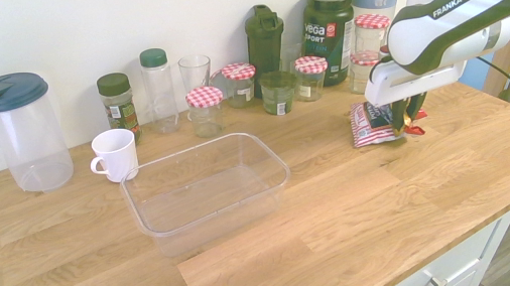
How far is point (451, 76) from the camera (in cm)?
75.8
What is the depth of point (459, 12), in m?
0.477
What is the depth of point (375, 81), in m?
0.716
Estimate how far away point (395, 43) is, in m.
0.573
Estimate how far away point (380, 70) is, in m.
0.708
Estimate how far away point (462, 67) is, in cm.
75.1
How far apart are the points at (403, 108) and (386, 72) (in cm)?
11.9
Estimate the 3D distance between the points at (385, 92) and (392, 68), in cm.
4.4
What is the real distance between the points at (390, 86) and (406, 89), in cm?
3.9
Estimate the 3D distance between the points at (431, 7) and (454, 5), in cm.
3.5
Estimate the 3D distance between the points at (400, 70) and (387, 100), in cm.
6.1
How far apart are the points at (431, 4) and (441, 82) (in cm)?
29.2
